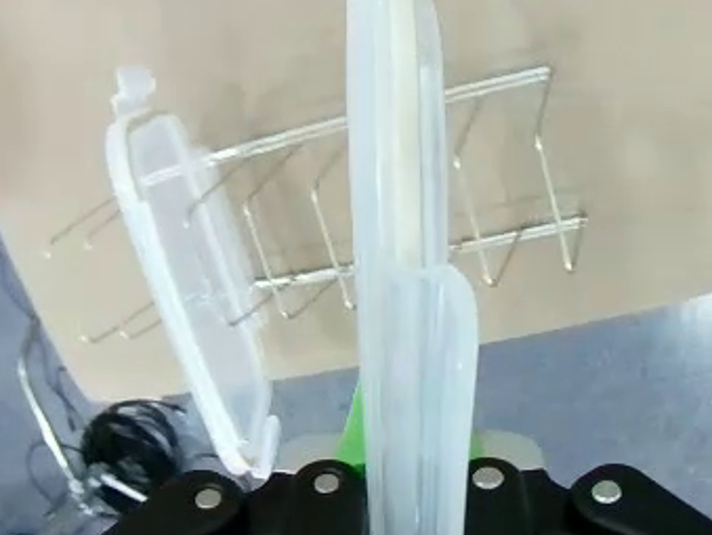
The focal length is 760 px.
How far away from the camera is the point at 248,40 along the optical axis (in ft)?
1.446

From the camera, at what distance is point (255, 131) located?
465 millimetres

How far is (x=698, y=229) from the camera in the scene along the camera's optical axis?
1.331 ft

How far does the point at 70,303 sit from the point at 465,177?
13.34 inches

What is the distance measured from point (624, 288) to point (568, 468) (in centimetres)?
124.9

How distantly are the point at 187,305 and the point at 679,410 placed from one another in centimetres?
132.1

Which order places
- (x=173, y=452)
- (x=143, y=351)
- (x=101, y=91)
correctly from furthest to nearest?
(x=173, y=452) > (x=143, y=351) > (x=101, y=91)

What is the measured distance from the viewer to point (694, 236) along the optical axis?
0.408 m

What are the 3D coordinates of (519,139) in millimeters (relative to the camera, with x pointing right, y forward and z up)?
(92, 415, 71)

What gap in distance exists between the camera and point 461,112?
1.374ft

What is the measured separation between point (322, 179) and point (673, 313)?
3.491 feet

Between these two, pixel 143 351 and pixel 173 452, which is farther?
pixel 173 452

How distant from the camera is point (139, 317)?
1.853 ft

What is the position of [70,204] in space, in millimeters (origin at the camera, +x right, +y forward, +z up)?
(-213, 541, 43)

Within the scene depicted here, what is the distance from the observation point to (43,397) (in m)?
2.046

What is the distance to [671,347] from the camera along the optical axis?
135.9cm

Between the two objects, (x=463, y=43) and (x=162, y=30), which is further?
(x=162, y=30)

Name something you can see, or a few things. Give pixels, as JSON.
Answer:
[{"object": "held lid", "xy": [398, 202]}]
